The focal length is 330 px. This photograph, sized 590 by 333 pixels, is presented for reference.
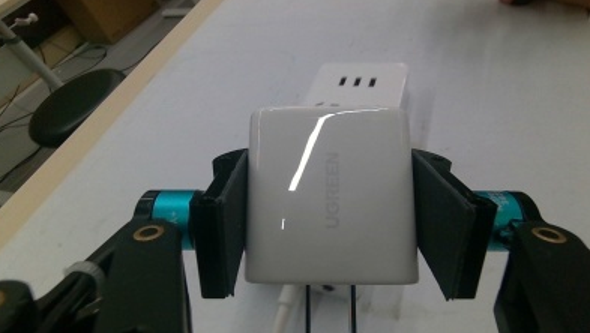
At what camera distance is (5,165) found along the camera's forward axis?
1625 millimetres

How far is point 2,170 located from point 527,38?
2113 mm

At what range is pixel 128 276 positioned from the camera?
0.058 m

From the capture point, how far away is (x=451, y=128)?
0.926 feet

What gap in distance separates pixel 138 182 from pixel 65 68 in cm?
237.8

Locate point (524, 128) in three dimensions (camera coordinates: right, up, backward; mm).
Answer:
(189, 32, -264)

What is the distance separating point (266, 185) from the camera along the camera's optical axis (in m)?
0.096

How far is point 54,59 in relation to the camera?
7.144 feet

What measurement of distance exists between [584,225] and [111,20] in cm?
268.9

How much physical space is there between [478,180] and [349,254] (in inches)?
7.81

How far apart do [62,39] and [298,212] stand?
9.090 ft

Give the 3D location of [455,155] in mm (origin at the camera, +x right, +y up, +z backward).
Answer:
(131, 9, -263)

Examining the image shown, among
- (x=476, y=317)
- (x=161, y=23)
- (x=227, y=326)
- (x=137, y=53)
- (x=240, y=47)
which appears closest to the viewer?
(x=476, y=317)

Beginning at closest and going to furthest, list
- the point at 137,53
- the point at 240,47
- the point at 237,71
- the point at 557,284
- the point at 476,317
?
the point at 557,284 < the point at 476,317 < the point at 237,71 < the point at 240,47 < the point at 137,53

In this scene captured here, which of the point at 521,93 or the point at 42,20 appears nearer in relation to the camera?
the point at 521,93

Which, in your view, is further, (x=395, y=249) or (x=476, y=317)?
(x=476, y=317)

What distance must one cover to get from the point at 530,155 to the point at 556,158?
1.6cm

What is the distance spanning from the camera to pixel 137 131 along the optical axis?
38.7 cm

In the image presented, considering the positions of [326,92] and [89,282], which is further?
[326,92]

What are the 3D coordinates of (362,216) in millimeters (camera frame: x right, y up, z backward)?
(19, -14, -92)

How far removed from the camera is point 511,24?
1.159 ft

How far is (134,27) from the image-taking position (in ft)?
7.783

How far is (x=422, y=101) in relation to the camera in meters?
0.311
